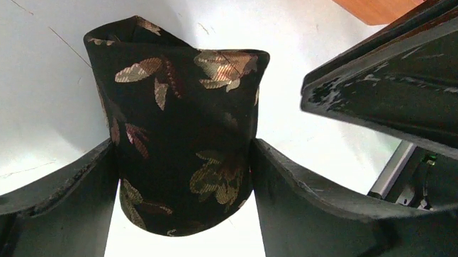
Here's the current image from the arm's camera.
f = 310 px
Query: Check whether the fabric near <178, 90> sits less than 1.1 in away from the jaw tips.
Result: no
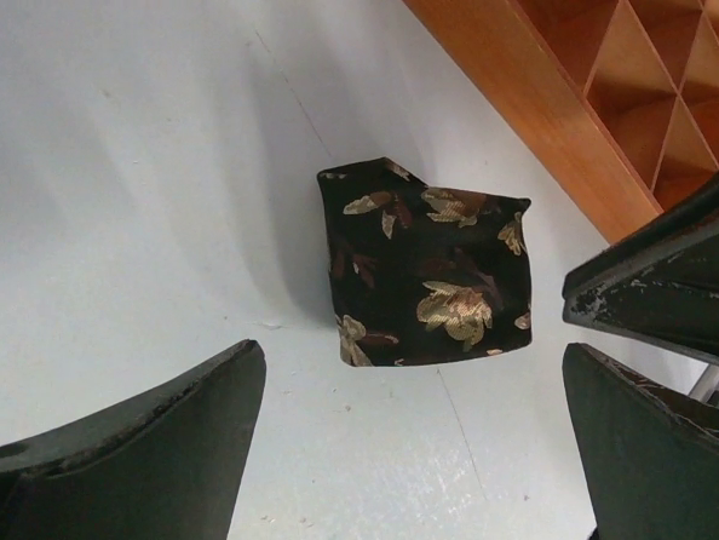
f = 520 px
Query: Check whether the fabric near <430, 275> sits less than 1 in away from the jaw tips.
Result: no
